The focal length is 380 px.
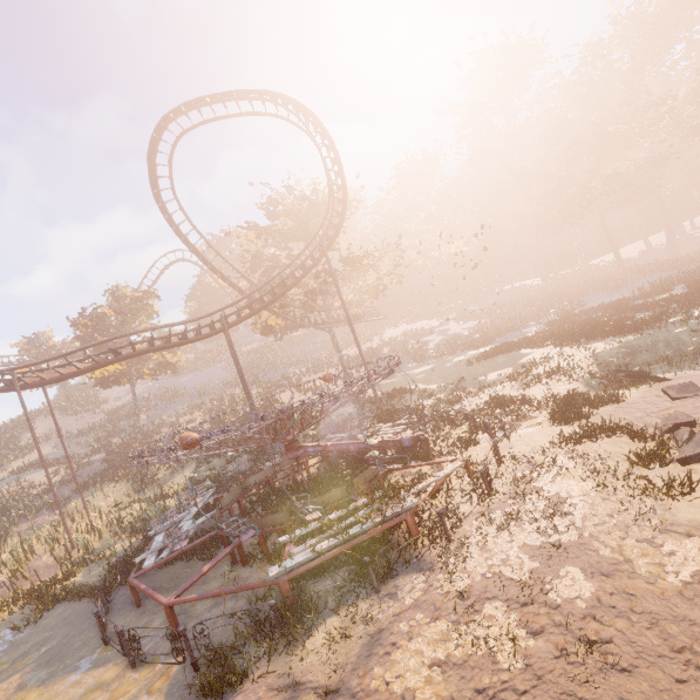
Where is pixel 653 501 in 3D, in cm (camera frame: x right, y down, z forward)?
(632, 315, 780)

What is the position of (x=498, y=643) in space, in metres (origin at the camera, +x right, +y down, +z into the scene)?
(2.20, 4.32, 5.56)

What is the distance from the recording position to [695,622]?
5226 mm

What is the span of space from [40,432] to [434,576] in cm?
6138

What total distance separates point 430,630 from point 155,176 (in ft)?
93.6

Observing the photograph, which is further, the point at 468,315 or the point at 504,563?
the point at 468,315

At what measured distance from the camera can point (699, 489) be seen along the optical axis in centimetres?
780

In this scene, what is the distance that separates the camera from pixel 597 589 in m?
5.92

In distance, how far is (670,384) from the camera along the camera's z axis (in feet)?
45.2

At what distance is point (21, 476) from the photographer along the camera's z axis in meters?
37.3

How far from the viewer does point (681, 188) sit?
70.1 metres

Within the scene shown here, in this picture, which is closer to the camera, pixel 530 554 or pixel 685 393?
pixel 530 554

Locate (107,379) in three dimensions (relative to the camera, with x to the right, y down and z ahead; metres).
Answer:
(-23.40, 2.82, 36.32)

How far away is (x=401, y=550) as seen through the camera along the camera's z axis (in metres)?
8.24

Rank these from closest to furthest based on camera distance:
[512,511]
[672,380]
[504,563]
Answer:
1. [504,563]
2. [512,511]
3. [672,380]

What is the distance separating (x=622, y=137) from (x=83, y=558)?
221 ft

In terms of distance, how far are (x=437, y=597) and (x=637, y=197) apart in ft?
219

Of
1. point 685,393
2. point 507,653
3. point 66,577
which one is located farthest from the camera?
point 66,577

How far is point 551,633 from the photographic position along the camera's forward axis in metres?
5.43

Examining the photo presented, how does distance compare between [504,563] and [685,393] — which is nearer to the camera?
[504,563]

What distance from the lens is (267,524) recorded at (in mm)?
11022

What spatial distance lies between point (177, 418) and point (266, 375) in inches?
526

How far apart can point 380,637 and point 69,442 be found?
50.2 metres
